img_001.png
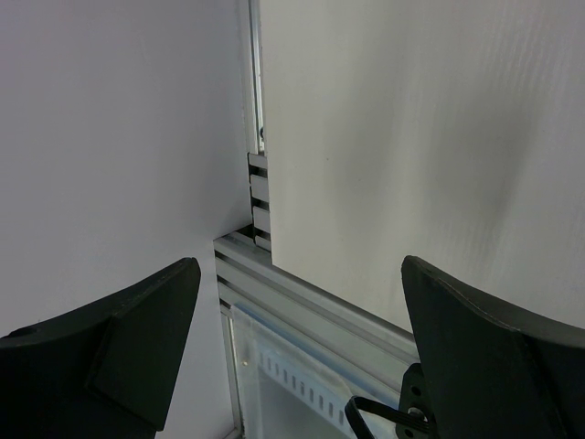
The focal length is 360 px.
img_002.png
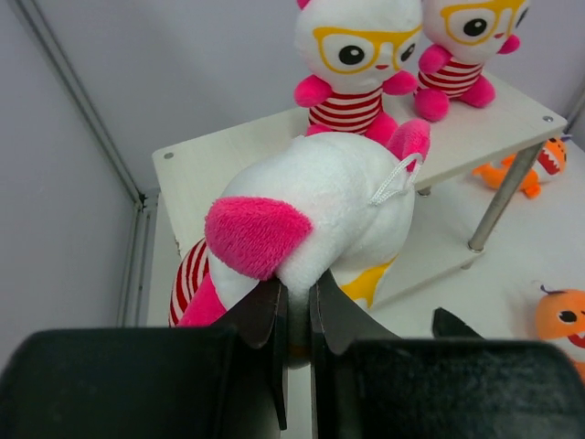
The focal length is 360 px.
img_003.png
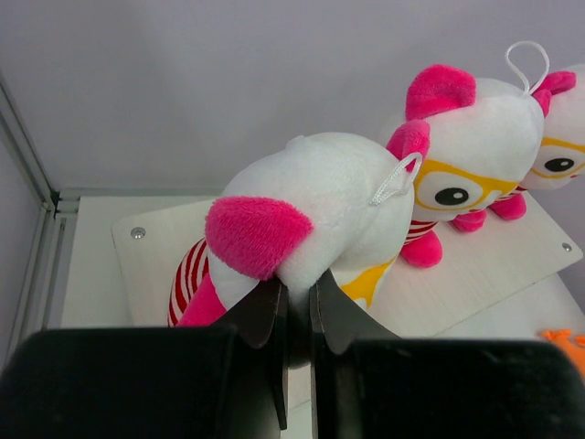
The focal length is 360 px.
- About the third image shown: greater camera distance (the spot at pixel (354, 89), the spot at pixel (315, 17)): spot at pixel (354, 89)
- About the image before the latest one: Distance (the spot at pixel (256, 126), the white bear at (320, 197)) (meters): 0.386
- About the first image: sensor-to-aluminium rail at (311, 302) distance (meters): 0.283
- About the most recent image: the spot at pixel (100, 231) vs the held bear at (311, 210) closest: held bear at (311, 210)
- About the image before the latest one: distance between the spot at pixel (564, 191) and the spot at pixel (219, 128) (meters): 0.826
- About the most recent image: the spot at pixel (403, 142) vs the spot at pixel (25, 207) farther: spot at pixel (25, 207)
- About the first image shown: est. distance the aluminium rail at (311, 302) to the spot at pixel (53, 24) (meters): 0.252
